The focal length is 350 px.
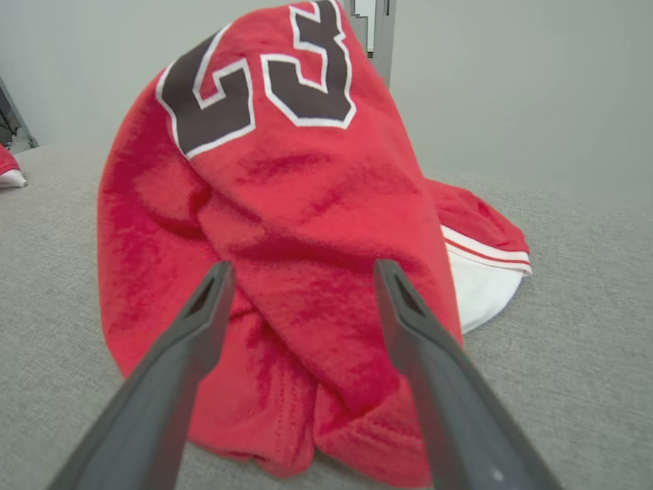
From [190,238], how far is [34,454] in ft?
0.384

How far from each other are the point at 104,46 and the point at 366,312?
0.884 metres

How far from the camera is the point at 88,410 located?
0.150m

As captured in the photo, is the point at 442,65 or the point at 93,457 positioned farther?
the point at 442,65

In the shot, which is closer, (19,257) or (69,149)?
(19,257)

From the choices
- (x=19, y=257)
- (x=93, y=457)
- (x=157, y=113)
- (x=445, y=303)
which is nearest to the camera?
(x=93, y=457)

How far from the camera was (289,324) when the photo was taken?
0.429ft

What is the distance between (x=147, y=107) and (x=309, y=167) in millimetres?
79

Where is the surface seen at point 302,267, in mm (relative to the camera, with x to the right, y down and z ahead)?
(-9, 8, 130)

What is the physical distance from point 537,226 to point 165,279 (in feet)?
0.795

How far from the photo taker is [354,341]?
0.424ft

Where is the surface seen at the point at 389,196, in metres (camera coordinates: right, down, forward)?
(0.024, -0.019, 0.139)

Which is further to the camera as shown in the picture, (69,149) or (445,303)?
(69,149)

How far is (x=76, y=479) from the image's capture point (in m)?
0.047

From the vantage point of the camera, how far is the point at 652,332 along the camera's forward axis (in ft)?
0.587

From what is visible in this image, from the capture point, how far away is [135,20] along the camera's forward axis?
2.118 ft

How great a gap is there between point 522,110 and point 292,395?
0.589 meters

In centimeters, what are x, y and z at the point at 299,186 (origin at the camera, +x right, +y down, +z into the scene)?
(-1.0, -2.1, 12.9)

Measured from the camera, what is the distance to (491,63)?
53.3 centimetres

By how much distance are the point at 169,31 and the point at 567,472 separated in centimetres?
81.7

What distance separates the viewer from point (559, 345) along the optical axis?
0.174m

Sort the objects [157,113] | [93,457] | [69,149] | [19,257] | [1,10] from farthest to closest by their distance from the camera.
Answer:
[1,10] > [69,149] > [19,257] > [157,113] > [93,457]

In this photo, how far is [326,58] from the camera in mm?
147
